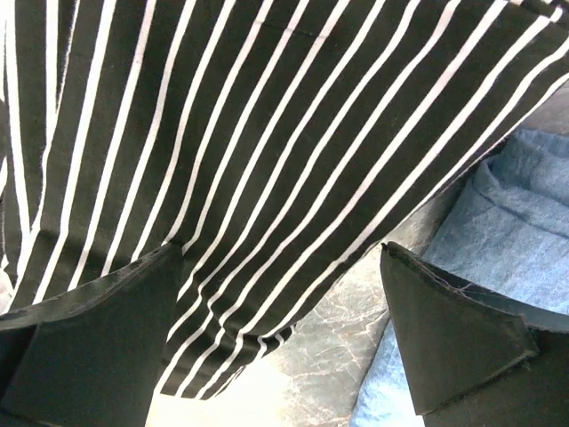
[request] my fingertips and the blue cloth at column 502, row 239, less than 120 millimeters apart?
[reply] Yes.
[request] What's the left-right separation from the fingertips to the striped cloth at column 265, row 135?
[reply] Left by 5 millimeters.
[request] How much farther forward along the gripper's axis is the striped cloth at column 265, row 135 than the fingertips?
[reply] Roughly 23 millimeters.
